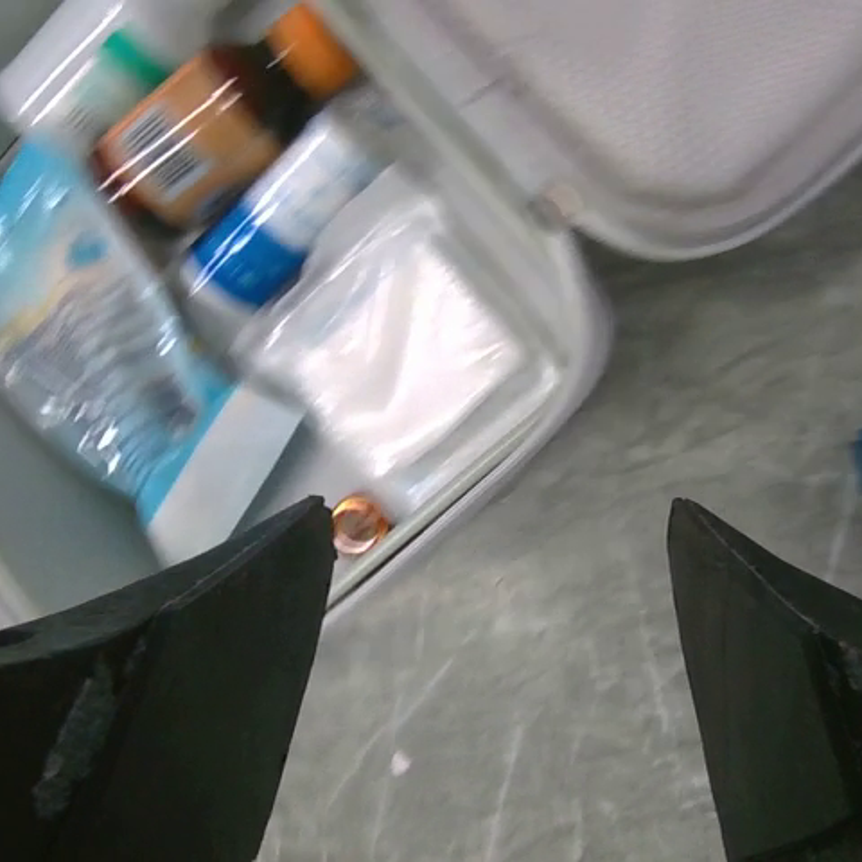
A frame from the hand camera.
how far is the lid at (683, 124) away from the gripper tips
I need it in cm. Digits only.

10.8

